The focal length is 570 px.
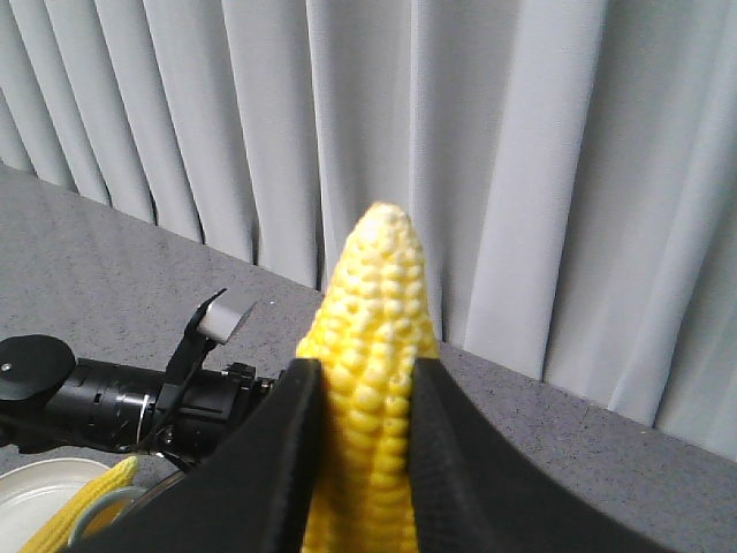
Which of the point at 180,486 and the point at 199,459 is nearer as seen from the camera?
the point at 180,486

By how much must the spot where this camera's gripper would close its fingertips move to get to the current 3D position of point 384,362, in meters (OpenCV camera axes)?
(0.003, -0.011, -0.013)

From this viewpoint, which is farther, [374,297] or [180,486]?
[374,297]

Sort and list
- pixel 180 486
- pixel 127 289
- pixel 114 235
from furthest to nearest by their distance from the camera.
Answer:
pixel 114 235 > pixel 127 289 > pixel 180 486

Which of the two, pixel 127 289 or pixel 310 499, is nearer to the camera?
pixel 310 499

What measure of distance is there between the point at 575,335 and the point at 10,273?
2.790 ft

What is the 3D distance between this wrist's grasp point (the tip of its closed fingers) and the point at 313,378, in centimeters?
2.3

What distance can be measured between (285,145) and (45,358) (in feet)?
1.347

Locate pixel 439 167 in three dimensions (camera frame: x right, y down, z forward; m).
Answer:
(0.073, -0.096, 0.593)

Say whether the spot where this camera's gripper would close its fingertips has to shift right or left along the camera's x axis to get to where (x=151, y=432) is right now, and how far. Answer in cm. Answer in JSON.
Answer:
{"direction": "left", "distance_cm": 14.0}

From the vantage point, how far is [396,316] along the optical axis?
0.111 metres

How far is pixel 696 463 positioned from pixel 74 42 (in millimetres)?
984

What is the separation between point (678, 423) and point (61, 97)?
103.2cm

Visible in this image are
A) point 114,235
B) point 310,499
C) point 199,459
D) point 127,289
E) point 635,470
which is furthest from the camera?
point 114,235

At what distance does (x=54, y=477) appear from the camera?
583 mm

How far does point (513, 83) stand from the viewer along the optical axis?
20.17 inches

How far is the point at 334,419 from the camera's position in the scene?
0.089m

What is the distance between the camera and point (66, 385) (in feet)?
1.235

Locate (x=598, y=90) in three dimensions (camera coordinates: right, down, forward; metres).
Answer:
(0.198, -0.146, 0.496)

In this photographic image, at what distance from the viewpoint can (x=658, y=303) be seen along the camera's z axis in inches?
21.10

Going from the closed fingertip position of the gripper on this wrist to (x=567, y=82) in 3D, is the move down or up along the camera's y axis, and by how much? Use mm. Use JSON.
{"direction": "up", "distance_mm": 177}

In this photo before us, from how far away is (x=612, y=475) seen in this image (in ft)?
1.898

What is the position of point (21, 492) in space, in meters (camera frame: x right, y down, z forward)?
(-0.346, 0.232, 0.571)

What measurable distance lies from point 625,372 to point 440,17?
1.324 feet

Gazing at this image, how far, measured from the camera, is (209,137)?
796 millimetres

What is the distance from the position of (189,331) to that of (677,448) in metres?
0.517

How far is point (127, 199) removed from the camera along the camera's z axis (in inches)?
40.70
